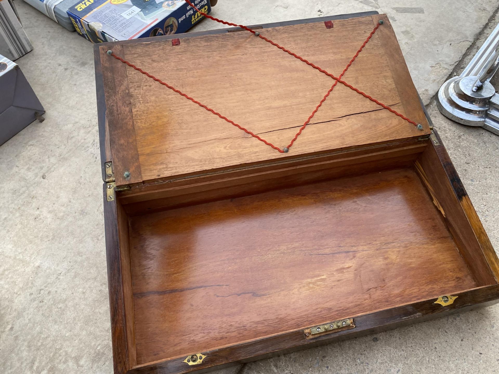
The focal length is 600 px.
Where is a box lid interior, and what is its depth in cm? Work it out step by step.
Position in the image: (253, 97)
Edges: (106, 112), (410, 79)
Size in pixels = √((410 - 106)² + (112 - 79)²) = 306 px
Real size ≈ 46.0 cm
Depth = focal length · real size / size in pixels = 600 · 46.0 / 306 = 90.2 cm
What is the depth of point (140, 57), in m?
0.91
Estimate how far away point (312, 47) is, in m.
0.95
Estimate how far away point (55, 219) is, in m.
1.03
